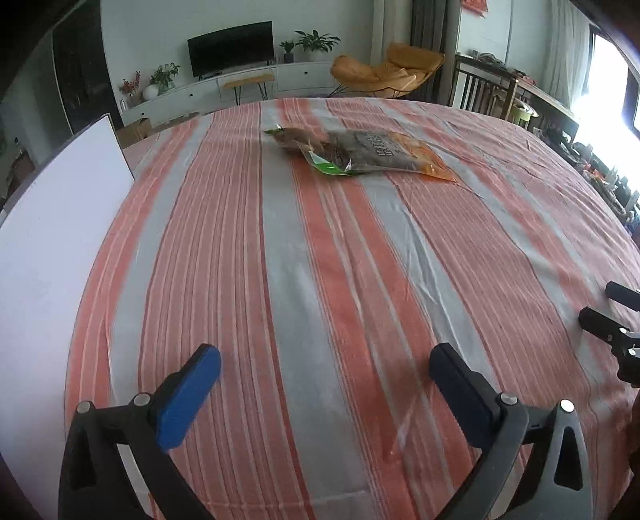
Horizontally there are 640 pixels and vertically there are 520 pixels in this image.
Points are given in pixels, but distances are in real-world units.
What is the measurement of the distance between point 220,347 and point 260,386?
0.033m

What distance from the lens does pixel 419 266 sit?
16.1 cm

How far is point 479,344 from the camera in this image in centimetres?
12.6

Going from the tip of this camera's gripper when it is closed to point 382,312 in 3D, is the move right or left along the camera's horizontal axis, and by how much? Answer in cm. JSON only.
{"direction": "right", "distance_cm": 3.6}

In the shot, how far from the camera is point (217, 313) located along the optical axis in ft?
0.468

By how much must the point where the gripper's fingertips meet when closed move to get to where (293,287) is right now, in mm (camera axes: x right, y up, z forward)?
(-18, 28, 23)

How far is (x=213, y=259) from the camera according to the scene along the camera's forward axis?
0.551 feet

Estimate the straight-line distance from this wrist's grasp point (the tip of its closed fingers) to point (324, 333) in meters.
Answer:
0.006

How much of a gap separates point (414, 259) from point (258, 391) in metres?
0.131

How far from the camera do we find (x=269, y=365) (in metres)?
0.125

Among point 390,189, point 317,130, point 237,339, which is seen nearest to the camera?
point 237,339

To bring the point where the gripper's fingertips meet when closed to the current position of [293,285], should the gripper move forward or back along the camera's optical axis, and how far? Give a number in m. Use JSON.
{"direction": "forward", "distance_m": 0.023}

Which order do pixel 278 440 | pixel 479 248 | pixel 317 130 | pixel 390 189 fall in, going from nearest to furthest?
pixel 278 440 < pixel 479 248 < pixel 390 189 < pixel 317 130

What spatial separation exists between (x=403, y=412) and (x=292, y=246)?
0.421 feet

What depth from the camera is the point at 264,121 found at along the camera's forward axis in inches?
12.91

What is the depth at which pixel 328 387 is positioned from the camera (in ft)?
0.386

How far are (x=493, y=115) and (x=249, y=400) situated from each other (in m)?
2.655

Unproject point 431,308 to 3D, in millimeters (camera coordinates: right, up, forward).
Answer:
(68, -20, 142)

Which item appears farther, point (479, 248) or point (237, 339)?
point (479, 248)

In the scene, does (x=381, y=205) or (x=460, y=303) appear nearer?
(x=460, y=303)

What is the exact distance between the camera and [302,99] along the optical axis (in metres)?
0.389

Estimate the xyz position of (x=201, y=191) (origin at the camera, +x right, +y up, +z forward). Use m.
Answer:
(-0.123, 0.086, 0.220)

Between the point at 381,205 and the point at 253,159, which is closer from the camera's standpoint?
the point at 381,205

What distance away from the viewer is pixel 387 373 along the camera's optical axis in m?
0.121

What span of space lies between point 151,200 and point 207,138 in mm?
156

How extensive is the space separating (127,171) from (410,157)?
0.354 meters

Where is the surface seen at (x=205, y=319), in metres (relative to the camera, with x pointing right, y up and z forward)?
(-0.073, -0.027, 0.140)
